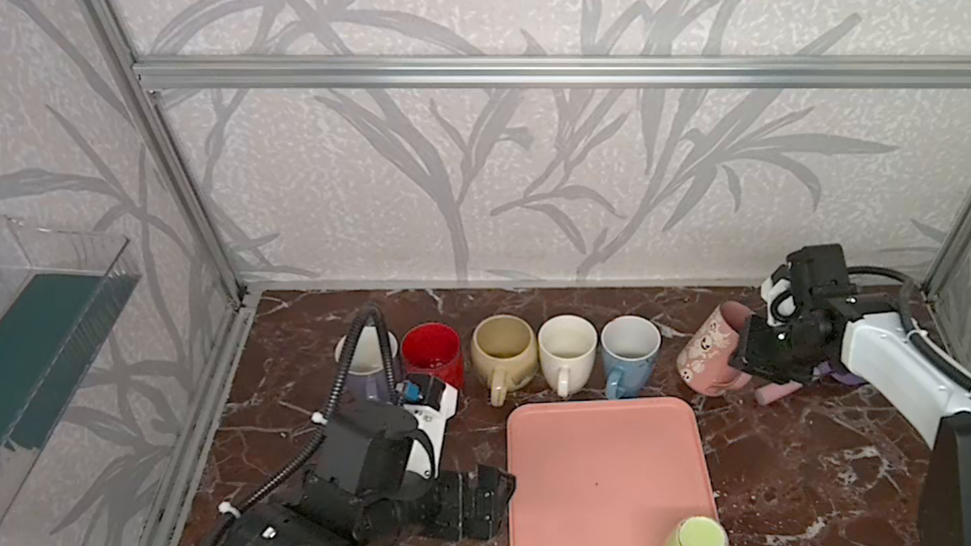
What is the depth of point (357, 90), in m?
1.015
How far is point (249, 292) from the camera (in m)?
1.260
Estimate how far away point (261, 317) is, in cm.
121.3
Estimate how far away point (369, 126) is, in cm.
105.2
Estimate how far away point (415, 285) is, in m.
1.259
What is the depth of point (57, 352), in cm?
66.8
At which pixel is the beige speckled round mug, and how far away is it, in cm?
(500, 347), 110.6 cm
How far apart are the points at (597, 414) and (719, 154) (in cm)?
42.7
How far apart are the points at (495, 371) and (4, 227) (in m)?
0.580
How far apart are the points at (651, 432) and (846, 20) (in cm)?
60.0
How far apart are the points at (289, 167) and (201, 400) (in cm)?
38.6
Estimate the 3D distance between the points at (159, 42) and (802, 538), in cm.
104.9
